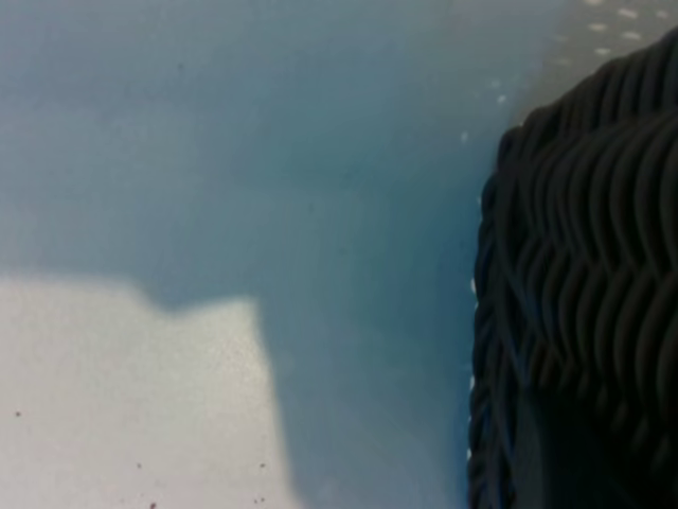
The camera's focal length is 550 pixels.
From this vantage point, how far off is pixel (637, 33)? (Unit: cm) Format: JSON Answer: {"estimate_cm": 13.3}
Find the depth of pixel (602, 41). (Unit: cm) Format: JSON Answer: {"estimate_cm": 13.0}
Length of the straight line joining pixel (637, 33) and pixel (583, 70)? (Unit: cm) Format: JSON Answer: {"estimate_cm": 1.8}
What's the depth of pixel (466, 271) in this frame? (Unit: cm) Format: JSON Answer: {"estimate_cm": 13.1}
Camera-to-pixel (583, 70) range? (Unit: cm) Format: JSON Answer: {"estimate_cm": 13.0}
